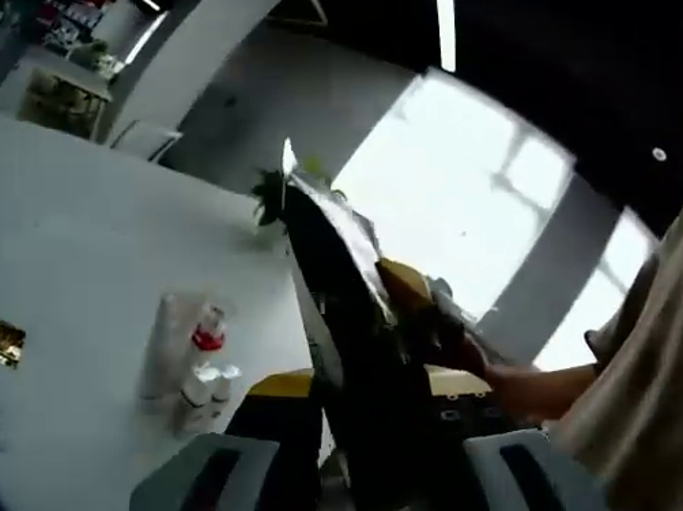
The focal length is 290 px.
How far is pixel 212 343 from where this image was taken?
28.0 cm

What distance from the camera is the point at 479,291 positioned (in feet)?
7.02

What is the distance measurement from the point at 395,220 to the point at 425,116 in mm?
1018

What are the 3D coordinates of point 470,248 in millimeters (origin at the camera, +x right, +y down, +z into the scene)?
(1041, -56, 2178)

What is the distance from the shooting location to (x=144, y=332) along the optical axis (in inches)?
13.98

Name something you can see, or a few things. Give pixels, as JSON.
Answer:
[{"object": "table", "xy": [44, 267]}, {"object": "gold sachet", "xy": [2, 343]}]

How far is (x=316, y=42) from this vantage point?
8.409ft

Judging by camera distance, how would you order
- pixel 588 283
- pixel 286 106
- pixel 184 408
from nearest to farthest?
pixel 184 408 < pixel 588 283 < pixel 286 106

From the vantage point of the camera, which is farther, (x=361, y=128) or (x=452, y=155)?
(x=361, y=128)

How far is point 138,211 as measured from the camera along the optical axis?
61.5 centimetres

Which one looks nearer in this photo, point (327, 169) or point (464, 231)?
point (464, 231)

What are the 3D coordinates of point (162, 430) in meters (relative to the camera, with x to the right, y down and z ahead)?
(-0.214, 0.206, 0.244)

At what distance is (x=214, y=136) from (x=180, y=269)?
2787mm

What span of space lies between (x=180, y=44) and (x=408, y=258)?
2.76m

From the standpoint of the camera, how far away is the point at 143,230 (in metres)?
0.57

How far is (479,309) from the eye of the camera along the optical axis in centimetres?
213.1

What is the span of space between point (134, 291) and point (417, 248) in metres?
2.15

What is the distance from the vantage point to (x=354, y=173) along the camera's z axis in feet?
8.11
